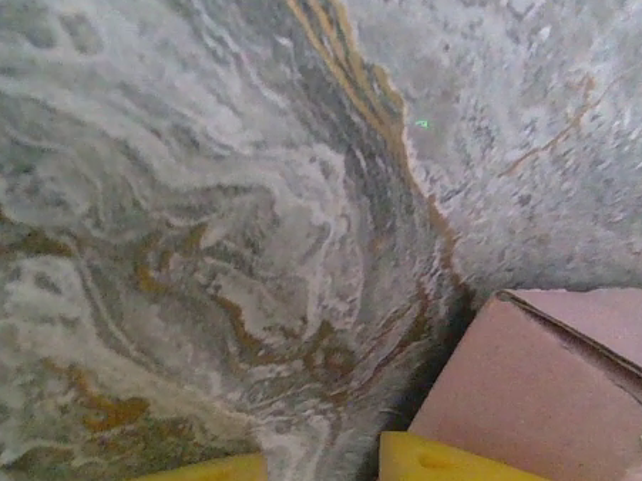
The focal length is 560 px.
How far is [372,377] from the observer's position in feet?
0.314

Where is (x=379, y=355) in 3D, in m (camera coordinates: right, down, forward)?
(0.010, 0.019, 0.094)

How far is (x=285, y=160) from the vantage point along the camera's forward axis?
0.201 feet

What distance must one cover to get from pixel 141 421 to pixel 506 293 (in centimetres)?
6.2

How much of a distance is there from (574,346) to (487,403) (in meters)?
0.017

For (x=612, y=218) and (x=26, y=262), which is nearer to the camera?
(x=26, y=262)

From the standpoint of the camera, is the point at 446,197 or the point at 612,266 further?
the point at 612,266

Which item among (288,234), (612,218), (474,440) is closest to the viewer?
(288,234)

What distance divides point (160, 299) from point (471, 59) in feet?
0.155

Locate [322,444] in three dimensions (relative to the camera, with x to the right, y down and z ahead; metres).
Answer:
(0.000, 0.036, 0.099)

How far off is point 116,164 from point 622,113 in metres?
0.087

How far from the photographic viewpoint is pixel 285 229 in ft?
0.219

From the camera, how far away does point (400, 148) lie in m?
0.071

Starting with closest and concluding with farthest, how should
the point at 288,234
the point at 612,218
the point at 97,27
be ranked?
the point at 97,27
the point at 288,234
the point at 612,218

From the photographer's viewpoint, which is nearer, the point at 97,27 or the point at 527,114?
the point at 97,27

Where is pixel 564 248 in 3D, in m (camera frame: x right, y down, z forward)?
(0.049, 0.002, 0.112)

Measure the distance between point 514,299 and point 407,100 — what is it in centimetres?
4.4

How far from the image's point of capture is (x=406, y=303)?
0.295ft

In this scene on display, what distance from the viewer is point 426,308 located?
94 millimetres

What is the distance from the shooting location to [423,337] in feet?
0.325

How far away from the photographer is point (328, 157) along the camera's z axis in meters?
0.065

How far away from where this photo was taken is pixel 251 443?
3.35 inches

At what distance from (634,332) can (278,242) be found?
65 mm
